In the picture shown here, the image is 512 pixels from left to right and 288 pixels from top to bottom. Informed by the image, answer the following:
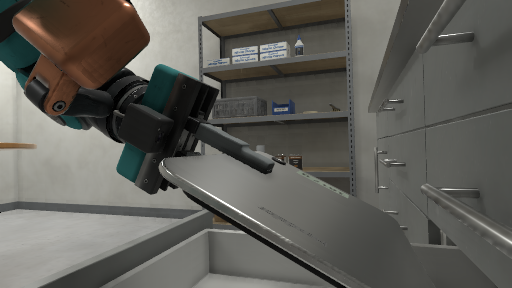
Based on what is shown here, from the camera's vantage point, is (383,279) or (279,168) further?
(279,168)

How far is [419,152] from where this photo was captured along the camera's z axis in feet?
1.73

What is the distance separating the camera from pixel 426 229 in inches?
19.32

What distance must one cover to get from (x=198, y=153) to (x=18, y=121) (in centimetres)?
462.6

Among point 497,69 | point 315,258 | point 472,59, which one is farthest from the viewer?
point 472,59

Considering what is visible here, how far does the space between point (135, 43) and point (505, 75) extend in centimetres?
27.2

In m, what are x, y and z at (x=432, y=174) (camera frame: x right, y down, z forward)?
(0.261, 0.045, 0.441)

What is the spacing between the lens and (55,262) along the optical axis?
6.299 feet

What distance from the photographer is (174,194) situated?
3.07 m

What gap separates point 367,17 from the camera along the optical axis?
2479mm

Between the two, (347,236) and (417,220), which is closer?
(347,236)

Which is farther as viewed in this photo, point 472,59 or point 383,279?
point 472,59

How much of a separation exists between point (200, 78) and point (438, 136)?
223.2cm

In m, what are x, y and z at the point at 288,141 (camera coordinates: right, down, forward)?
(0.293, -0.023, 2.689)

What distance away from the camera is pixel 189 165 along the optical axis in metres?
0.19

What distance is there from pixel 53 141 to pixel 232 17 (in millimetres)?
2731

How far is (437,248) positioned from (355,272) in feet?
1.24

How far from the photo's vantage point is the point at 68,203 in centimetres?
353.4

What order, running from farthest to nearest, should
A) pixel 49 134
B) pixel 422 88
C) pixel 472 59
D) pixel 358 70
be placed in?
pixel 49 134, pixel 358 70, pixel 422 88, pixel 472 59

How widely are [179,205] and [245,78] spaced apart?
1.44 m

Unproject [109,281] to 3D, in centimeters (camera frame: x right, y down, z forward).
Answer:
(-17.0, 16.0, 34.7)

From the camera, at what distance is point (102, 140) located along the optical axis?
3373 mm

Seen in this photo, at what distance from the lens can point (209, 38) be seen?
2946 mm
